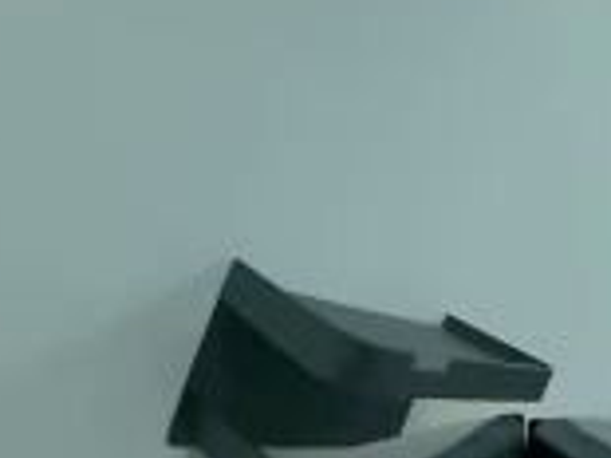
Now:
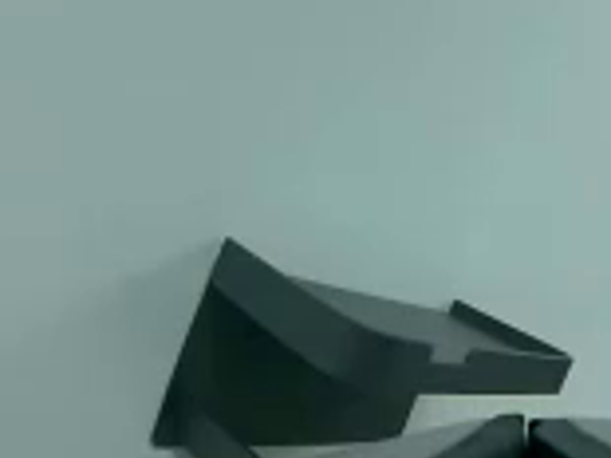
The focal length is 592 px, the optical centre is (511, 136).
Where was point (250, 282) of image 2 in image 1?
[255, 297]
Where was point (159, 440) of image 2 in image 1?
[174, 439]
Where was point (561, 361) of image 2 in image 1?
[542, 371]
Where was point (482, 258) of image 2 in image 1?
[470, 273]
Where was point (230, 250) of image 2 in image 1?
[238, 270]
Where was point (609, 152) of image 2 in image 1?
[598, 173]
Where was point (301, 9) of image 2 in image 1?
[301, 52]
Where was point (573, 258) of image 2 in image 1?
[564, 275]
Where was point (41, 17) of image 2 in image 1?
[70, 67]
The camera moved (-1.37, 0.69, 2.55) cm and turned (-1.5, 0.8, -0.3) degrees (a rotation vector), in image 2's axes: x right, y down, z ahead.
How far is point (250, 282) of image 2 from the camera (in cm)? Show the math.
In image 1: (255, 297)
Lens distortion: too large to triangulate
Depth by eye ~ 21.4 cm
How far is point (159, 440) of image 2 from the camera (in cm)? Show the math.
In image 1: (174, 439)
Lens distortion: too large to triangulate
Depth by eye ~ 21.6 cm
